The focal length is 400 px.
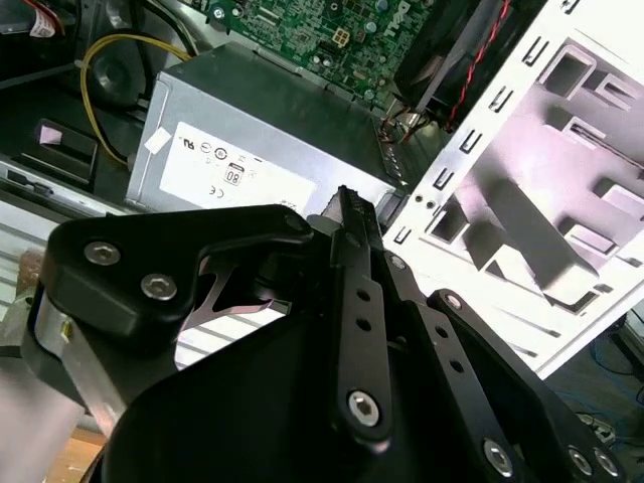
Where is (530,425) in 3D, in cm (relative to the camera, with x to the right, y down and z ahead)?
(4.6, 4.1, 8.7)

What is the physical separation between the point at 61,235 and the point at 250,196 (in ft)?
0.49

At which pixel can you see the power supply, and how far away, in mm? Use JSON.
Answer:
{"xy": [252, 140], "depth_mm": 206}

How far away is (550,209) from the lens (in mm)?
386

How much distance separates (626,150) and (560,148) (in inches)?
2.27

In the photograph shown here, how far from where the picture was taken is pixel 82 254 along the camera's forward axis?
2.91 inches

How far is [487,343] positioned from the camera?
0.10 meters

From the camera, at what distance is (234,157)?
0.21 m

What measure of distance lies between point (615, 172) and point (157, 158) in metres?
0.39

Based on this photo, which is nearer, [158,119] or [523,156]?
[158,119]

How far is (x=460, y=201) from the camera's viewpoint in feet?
1.27

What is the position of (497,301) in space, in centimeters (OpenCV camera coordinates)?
(20.4, 7.3, 45.7)

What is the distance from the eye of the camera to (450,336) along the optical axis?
96mm

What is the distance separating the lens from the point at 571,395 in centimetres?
176.5

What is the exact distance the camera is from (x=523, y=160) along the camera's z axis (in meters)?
0.36

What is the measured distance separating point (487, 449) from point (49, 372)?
8.8 centimetres

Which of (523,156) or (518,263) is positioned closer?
(523,156)

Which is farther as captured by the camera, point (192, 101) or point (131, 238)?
point (192, 101)
